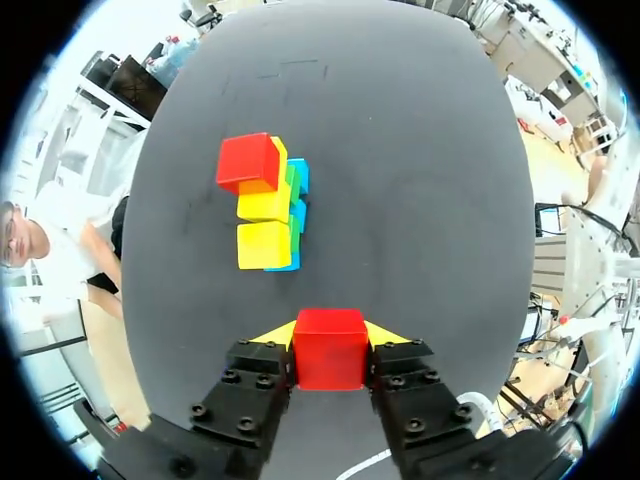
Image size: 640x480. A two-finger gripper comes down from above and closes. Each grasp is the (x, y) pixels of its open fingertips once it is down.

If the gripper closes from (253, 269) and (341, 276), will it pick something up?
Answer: No

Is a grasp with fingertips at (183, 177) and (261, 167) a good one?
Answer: No

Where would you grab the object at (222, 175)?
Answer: [[212, 196], [311, 193]]

